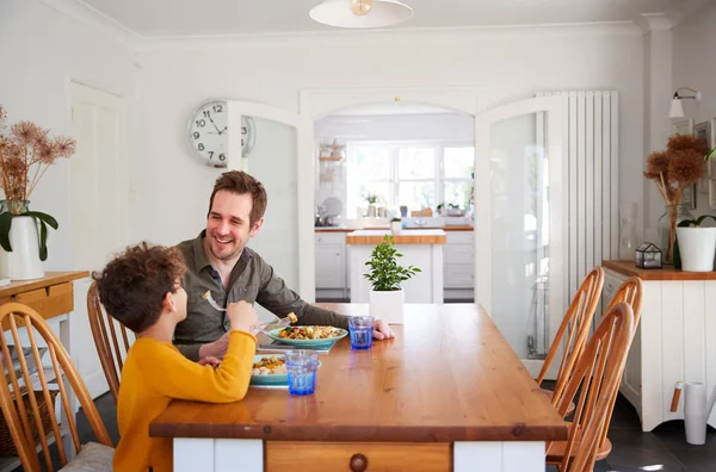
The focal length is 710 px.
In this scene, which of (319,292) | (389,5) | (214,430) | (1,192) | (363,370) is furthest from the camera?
(319,292)

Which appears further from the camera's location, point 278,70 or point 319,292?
point 319,292

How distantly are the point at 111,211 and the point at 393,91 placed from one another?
7.02ft

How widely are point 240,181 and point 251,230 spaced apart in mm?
169

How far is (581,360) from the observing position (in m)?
1.95

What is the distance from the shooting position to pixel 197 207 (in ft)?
17.4

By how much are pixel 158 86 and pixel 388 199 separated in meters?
5.12

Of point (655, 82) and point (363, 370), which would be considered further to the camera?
point (655, 82)

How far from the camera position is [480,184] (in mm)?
5031

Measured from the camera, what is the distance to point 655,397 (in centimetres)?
383

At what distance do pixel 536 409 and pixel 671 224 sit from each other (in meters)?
3.06

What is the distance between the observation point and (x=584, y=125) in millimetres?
4918

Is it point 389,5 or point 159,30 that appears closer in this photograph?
point 389,5

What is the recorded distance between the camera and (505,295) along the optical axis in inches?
202

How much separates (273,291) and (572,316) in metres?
1.09

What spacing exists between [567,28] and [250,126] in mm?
2318

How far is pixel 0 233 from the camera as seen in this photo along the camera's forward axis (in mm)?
3129

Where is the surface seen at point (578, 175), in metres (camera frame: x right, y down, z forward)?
(1.53, -0.42, 4.95)

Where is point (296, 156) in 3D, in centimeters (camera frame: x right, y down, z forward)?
(-44, -57, 515)

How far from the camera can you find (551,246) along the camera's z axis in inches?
195

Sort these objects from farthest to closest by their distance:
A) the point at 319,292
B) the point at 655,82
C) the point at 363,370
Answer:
the point at 319,292
the point at 655,82
the point at 363,370

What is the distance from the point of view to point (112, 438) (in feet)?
12.5

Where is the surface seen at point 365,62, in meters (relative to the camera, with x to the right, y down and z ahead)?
(0.06, -1.25, 5.11)
